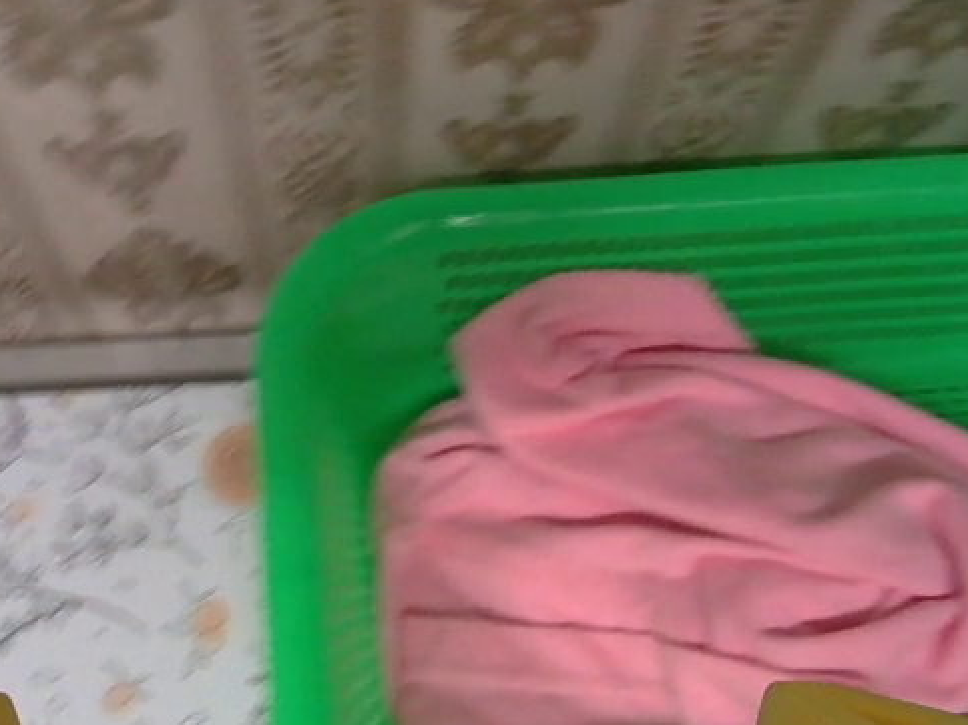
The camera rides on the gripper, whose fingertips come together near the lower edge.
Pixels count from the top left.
Would lining up on the pink cloth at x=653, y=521 mean heading right?
(a) No
(b) Yes
b
How far ahead of the fingertips, along the gripper's axis, is the pink cloth?
(a) 6.8 inches
(b) 4.1 inches
(c) 2.5 inches
a
